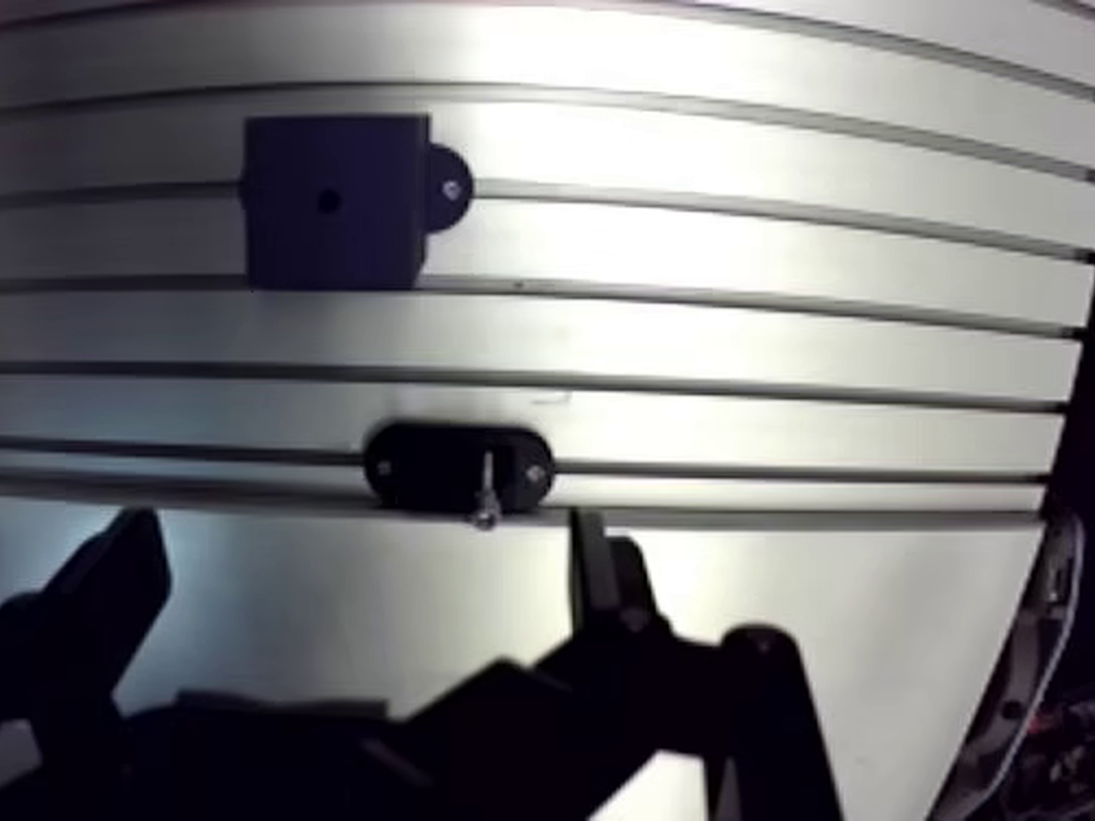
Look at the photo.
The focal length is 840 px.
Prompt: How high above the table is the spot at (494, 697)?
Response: approx. 34.2cm

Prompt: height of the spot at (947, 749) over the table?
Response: approx. 1.6cm

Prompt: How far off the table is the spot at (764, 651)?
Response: approx. 32.9cm

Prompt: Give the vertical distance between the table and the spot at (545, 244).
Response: approx. 0.0cm

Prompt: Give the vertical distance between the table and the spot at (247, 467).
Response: approx. 0.0cm

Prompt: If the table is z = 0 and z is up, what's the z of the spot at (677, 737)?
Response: approx. 32.8cm

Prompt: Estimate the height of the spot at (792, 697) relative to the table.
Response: approx. 34.0cm

